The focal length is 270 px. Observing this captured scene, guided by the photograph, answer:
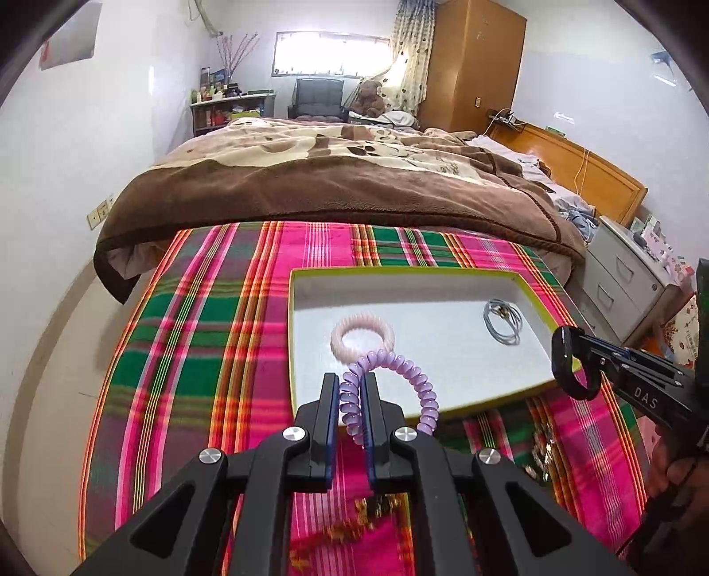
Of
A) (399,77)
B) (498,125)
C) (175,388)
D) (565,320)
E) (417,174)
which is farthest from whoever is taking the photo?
(399,77)

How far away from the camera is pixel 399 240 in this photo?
14.60 inches

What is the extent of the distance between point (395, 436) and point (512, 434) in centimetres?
18.2

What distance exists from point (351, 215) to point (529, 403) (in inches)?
22.30

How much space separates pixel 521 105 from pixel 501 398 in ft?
8.042

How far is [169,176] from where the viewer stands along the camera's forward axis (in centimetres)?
55.2

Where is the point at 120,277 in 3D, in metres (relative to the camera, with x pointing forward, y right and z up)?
(0.654, -0.760, 0.109)

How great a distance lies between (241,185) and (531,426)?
72.4 centimetres

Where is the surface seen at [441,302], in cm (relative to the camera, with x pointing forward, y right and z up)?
(28.8, 9.8, 0.8)

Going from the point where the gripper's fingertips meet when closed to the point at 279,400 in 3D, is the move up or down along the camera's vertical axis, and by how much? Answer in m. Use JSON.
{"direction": "down", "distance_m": 0.034}

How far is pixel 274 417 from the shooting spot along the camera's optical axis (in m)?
0.183

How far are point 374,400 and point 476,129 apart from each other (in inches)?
96.09

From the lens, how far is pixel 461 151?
1.124 m

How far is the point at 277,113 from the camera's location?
212.7 centimetres

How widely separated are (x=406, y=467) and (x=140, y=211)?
2.569 feet

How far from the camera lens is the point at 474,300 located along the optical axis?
0.299 metres

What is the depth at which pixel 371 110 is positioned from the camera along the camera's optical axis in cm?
206.8

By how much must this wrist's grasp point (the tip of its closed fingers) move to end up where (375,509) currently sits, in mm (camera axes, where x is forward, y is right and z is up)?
(6, 15, -90)

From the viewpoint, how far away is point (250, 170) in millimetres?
638

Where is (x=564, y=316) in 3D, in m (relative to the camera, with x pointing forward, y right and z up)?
(0.306, 0.308, -0.009)

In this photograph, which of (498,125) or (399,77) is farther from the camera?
(399,77)

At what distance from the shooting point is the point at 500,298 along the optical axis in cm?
30.7

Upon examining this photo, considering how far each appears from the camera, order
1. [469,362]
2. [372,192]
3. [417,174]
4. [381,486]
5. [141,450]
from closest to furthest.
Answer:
[381,486] < [141,450] < [469,362] < [372,192] < [417,174]

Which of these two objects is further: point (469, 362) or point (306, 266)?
point (306, 266)

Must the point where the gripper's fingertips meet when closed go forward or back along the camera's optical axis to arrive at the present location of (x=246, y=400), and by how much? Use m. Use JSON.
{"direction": "forward", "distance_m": 0.059}

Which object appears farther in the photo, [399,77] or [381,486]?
[399,77]

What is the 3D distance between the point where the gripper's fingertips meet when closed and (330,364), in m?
0.092
